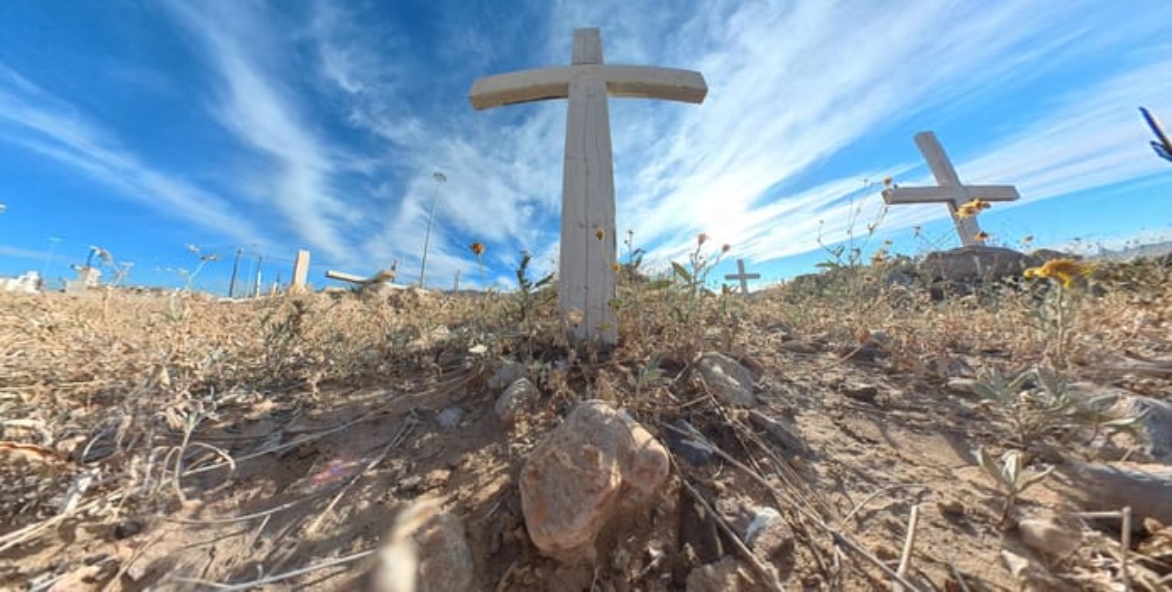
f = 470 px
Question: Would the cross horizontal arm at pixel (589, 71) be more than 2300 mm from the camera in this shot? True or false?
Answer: false

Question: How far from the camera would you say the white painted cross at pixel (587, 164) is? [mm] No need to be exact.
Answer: 1140 mm

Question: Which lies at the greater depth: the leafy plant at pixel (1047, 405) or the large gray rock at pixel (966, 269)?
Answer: the large gray rock

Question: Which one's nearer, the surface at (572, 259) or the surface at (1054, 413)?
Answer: the surface at (1054, 413)

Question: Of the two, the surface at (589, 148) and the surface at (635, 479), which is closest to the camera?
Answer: the surface at (635, 479)

